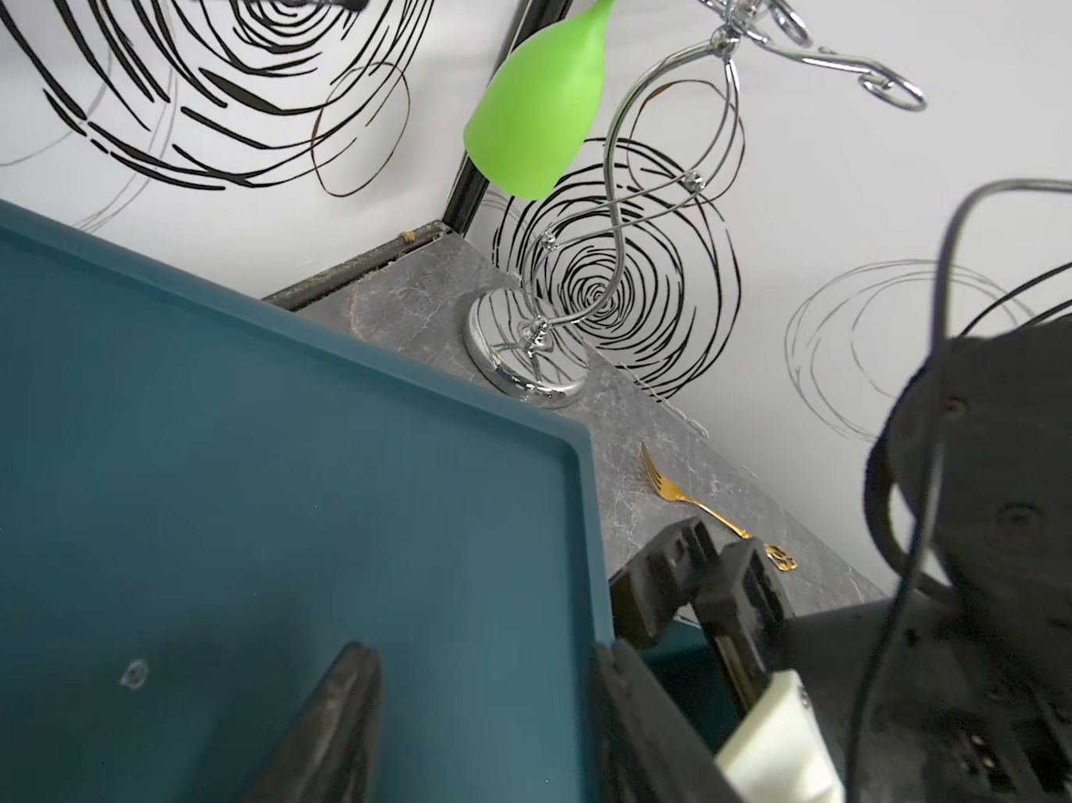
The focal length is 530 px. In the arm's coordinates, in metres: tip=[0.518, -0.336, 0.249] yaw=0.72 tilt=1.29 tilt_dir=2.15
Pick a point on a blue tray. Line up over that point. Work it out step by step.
Blue tray: pixel (72, 466)
Going straight down, the gripper lands at: (432, 703)
Offset right in the picture ≈ -0.083 m
Offset up in the picture ≈ 0.033 m
Picture right, in the arm's axes = (cos(yaw), sin(yaw)) = (cos(0.72), sin(0.72)) = (0.752, 0.659)
Picture up, in the arm's axes = (-sin(yaw), cos(yaw)) = (-0.659, 0.752)
Move = offset right * picture right + offset up * picture up = -0.083 * (0.752, 0.659) + 0.033 * (-0.659, 0.752) = (-0.084, -0.030) m
New position = tip + move = (0.518, -0.336) + (-0.084, -0.030) = (0.434, -0.366) m
Length of the move = sqrt((-0.084)^2 + (-0.030)^2) = 0.089 m
Already lined up (within 0.02 m)? 0.089 >= 0.02, so no
